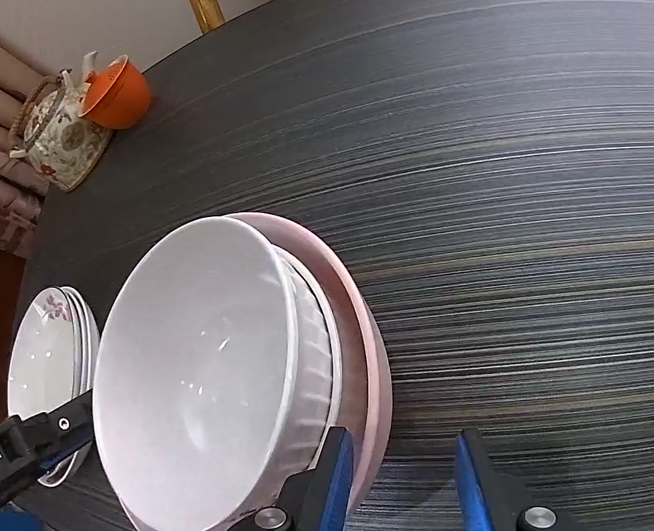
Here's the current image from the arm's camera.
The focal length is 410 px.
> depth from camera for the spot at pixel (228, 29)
about 17 in
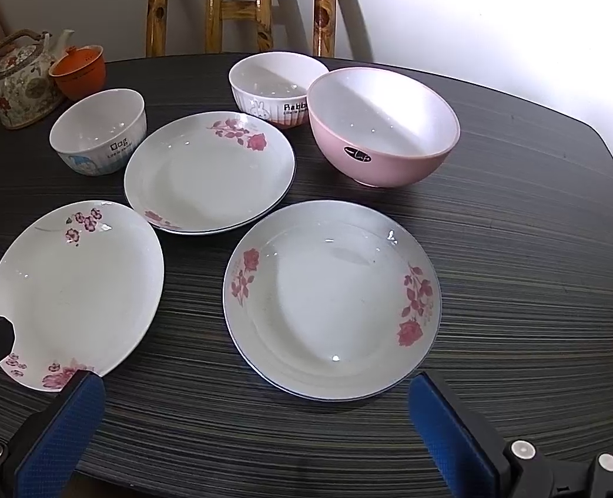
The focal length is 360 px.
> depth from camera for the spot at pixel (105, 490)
about 8 in
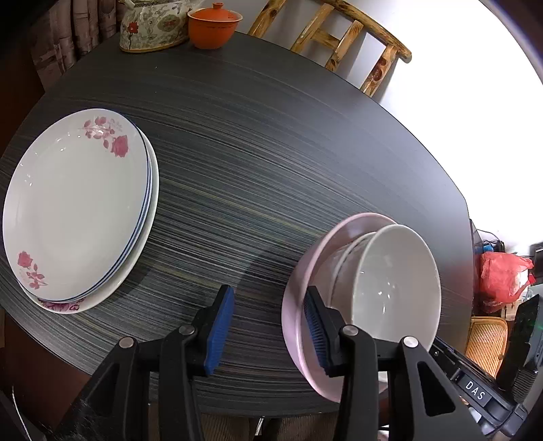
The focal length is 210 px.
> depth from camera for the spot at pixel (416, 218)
about 12 in
